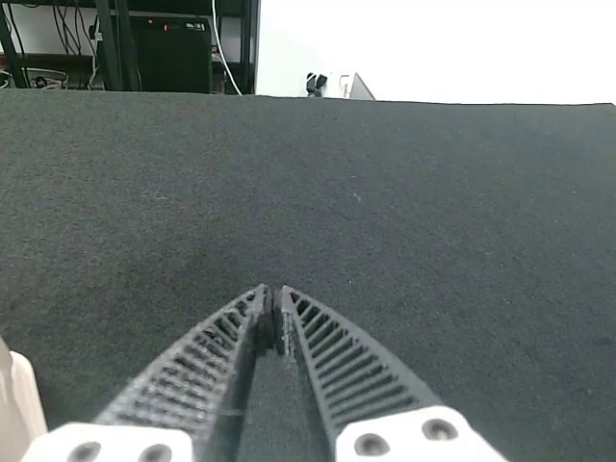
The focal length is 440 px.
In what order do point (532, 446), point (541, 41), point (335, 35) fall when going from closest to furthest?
point (532, 446), point (541, 41), point (335, 35)

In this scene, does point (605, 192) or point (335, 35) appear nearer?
point (605, 192)

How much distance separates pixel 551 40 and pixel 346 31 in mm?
651

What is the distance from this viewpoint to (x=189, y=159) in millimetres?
401

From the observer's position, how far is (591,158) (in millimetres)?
482

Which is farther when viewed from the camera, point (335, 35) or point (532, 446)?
point (335, 35)

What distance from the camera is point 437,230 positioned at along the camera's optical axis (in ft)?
1.20

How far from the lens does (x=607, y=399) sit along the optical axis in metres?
0.27

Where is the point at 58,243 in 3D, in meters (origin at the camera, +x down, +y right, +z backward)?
(0.014, -0.174, -0.313)

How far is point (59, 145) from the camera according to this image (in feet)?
1.29

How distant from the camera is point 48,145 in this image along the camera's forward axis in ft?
1.29

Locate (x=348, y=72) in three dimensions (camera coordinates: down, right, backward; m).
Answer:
(-0.526, 0.160, -1.517)

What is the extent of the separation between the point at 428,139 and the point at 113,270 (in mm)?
340

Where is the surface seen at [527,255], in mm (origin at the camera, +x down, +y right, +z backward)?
(25, 182, -354)

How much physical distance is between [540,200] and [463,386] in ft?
0.75

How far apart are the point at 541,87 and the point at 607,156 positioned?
68.5cm

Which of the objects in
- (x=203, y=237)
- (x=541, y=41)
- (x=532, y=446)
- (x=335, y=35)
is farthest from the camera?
(x=335, y=35)

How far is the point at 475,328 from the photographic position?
29.6 cm

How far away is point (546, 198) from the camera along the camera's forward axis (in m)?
0.41

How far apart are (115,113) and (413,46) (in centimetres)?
107.4

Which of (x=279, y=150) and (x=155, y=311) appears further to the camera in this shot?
(x=279, y=150)

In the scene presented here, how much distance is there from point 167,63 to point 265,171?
53.00 inches

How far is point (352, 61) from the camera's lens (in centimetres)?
148.7
